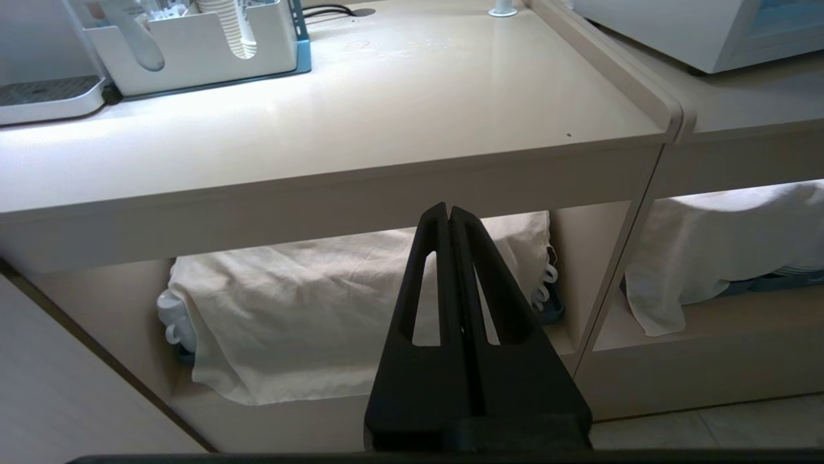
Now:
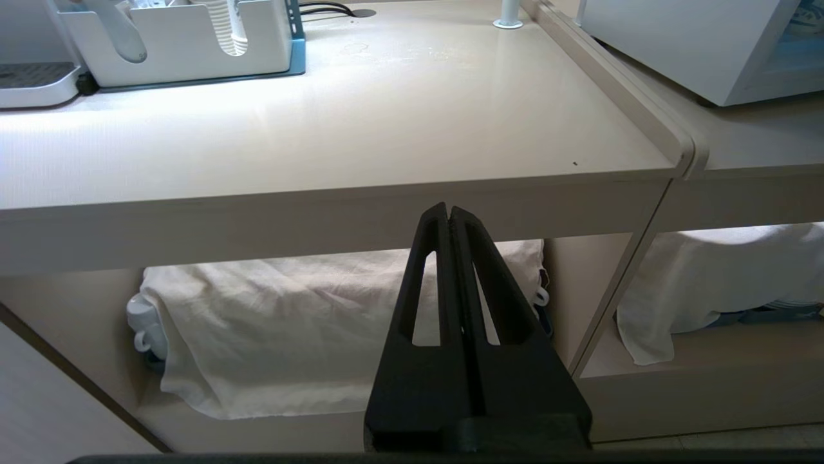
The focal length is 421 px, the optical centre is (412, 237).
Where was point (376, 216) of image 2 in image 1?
[384, 195]
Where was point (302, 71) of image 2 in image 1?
[309, 69]
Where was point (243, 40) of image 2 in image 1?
[252, 43]
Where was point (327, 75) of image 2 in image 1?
[332, 71]
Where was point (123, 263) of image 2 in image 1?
[155, 253]
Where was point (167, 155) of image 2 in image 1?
[189, 152]
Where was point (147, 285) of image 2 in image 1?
[174, 281]
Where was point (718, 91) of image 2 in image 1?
[706, 59]
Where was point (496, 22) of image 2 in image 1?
[491, 11]
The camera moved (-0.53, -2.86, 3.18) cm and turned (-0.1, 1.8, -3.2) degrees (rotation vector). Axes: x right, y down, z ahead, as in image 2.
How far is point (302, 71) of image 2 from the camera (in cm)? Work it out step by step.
Match in image 1: (309, 69)
Lens distortion: small
Corrected for the turn = (309, 69) rotated by (0.1, -1.8, 3.2) degrees = (304, 61)
Shift in y = 61 - 71 = -10 px
Pixels from centre = 61 - 237 = -176 px
Depth = (focal length · move down - pixels from centre · move ahead) / shift = (421 · (-2.86) - (-176) · 3.18) / (-10) = (-1204.06 - (-559.68)) / (-10) = -644.38 / (-10) = 64.4 cm
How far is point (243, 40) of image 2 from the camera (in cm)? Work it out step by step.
Match in image 1: (252, 43)
Lens distortion: small
Corrected for the turn = (252, 43) rotated by (0.1, -1.8, 3.2) degrees = (248, 31)
Shift in y = 31 - 40 = -9 px, too small to triangulate
Estimated depth ≈ 60.2 cm
